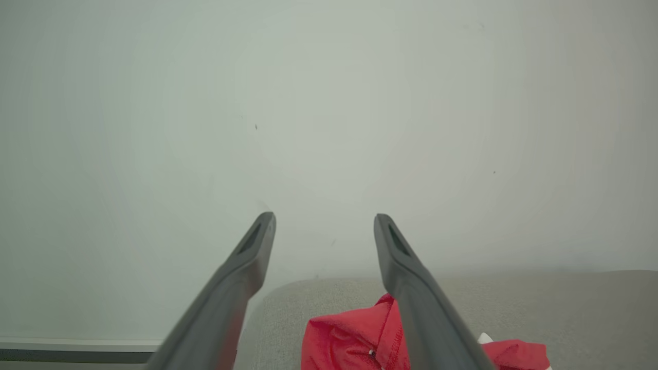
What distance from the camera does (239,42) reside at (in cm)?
44.1

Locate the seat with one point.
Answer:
[565,309]

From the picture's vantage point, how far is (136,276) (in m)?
0.56

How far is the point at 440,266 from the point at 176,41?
74.2cm

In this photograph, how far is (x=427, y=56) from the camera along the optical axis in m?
0.48

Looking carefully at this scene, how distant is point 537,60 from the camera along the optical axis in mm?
488

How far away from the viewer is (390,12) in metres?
0.45

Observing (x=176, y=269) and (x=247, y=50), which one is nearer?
(x=247, y=50)

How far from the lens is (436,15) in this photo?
17.85 inches

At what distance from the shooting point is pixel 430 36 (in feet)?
1.52

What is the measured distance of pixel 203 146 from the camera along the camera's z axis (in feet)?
1.61

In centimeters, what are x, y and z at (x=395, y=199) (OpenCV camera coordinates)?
(16.2, -1.2, 58.0)

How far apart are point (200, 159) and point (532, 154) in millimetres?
720

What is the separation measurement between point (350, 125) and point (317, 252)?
303 millimetres

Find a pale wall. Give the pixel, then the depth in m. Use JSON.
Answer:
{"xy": [329, 102], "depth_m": 0.495}

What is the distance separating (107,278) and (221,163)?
37.4cm

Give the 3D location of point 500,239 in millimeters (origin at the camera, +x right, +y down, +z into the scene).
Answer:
(441, 87, 618)

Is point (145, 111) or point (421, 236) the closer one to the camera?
point (145, 111)
